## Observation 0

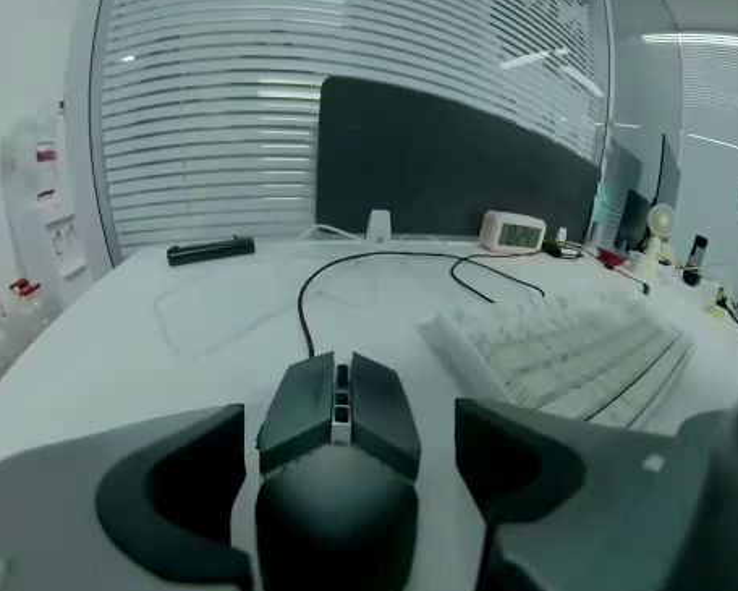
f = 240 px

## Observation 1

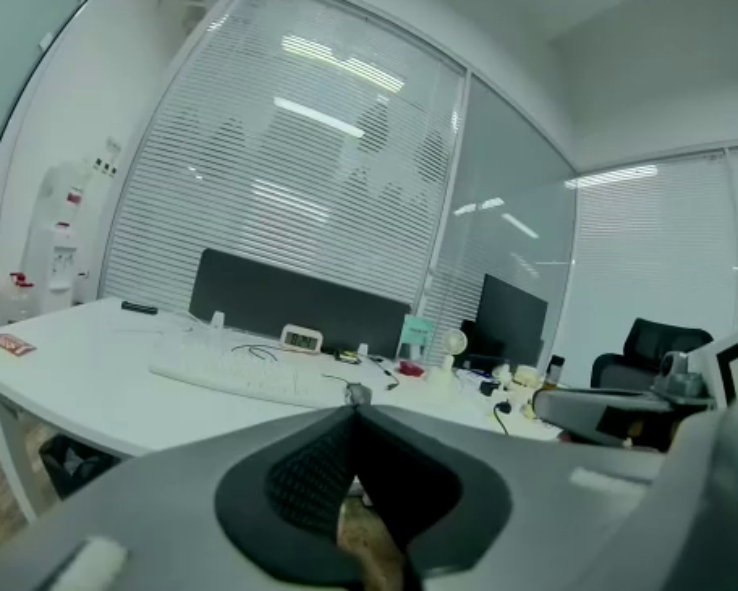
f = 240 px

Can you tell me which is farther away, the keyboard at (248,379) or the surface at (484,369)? the surface at (484,369)
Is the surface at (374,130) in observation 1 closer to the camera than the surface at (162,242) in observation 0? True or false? false
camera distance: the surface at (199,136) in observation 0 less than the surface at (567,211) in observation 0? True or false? true
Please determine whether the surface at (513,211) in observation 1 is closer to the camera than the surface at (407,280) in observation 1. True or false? false
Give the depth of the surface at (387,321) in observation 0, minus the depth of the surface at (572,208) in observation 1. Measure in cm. -132.9 cm
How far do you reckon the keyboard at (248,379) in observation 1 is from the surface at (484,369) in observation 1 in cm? 110.9 cm
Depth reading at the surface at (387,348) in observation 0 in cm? 17.8 cm
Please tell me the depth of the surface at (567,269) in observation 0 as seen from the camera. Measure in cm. 41.3 cm
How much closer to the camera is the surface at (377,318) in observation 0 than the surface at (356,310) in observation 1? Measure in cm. 68.3 cm
